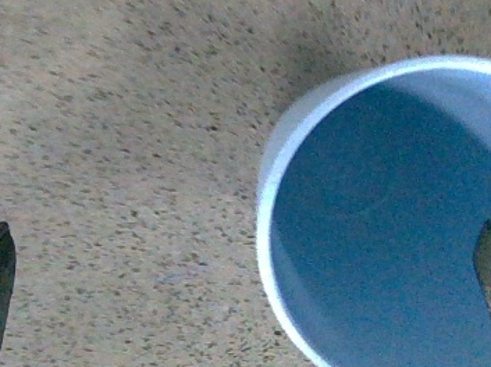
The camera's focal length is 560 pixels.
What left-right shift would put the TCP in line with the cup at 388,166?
Right 6.9cm
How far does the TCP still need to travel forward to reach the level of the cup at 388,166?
9.9cm
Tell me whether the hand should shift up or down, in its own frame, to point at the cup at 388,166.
Down
